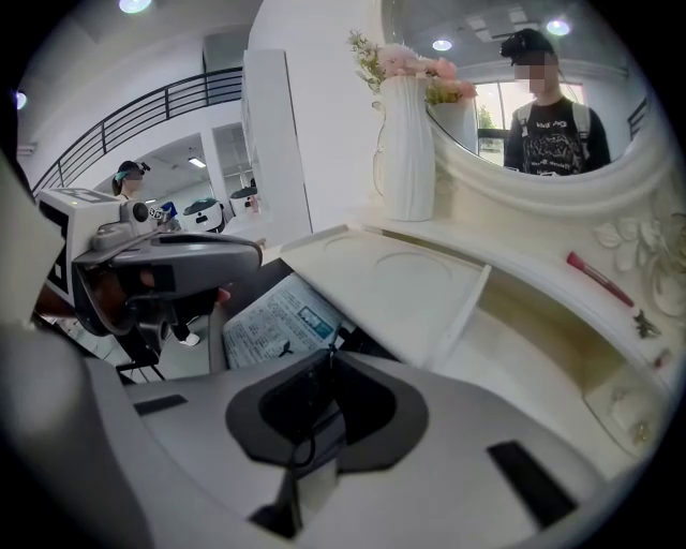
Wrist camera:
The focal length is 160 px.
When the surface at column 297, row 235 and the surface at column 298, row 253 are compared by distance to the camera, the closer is the surface at column 298, row 253.
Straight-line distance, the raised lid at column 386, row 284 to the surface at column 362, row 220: 0.194 metres.
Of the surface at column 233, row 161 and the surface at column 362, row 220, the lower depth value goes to the surface at column 362, row 220.
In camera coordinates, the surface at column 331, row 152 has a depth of 0.545 metres.
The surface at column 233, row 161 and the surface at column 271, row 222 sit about 2.699 metres from each other.
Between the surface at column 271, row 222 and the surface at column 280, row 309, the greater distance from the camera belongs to the surface at column 271, row 222.
